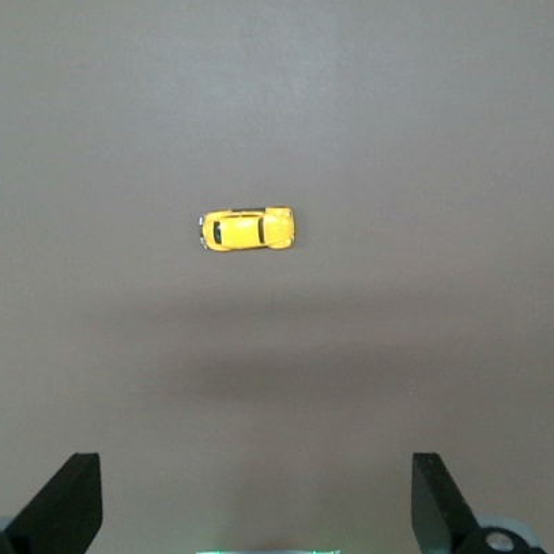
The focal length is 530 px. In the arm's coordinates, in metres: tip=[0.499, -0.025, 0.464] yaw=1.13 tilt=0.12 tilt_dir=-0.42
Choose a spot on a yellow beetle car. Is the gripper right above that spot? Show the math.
Yellow beetle car: at (234, 229)
Going straight down, the gripper lands at: (281, 236)
Error right in the picture: about -0.052 m
Error up in the picture: about 0.009 m
Picture right, in the arm's axes = (cos(yaw), sin(yaw)) = (cos(1.13), sin(1.13)) = (0.427, 0.904)
Picture up, in the arm's axes = (-sin(yaw), cos(yaw)) = (-0.904, 0.427)
Move = error right * picture right + error up * picture up = -0.052 * (0.427, 0.904) + 0.009 * (-0.904, 0.427) = (-0.030, -0.043) m
Goal = tip + move = (0.499, -0.025) + (-0.030, -0.043) = (0.469, -0.068) m
Length of the move = sqrt((-0.030)^2 + (-0.043)^2) = 0.052 m
Lined up (within 0.02 m)? 0.052 >= 0.02, so no
